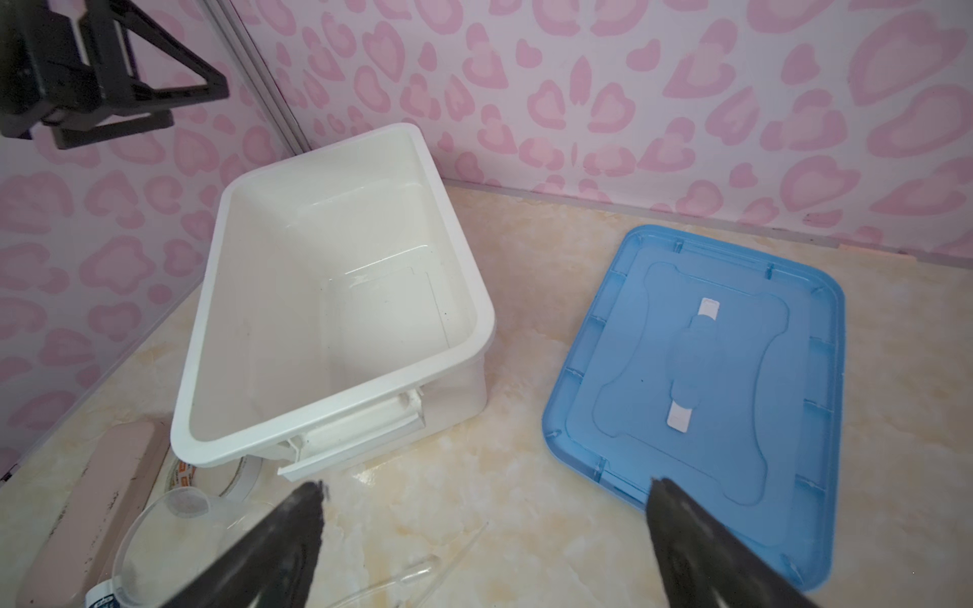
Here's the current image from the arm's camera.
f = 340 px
**Question:** Turning the photo upside down by spinning it 180 degrees, on which side would the blue lid appear, right or left? Answer in JSON.
**Answer:** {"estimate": "left"}

**Question:** After spinning the image half a turn, is the blue lid on the right-hand side? Answer in JSON.
**Answer:** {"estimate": "no"}

